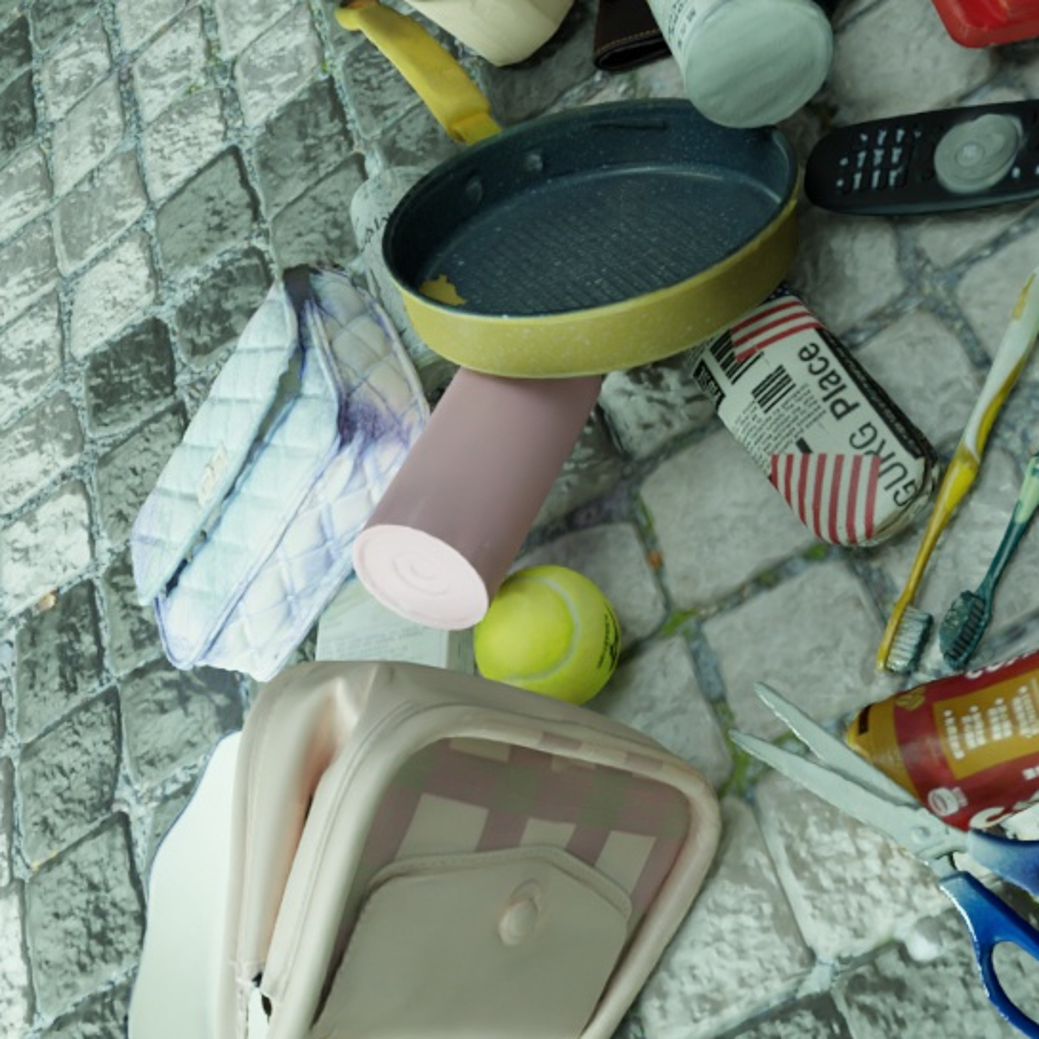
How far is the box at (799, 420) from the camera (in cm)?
77.6
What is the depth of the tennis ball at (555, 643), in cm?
78.3
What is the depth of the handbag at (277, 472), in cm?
89.1
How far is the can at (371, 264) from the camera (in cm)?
93.7
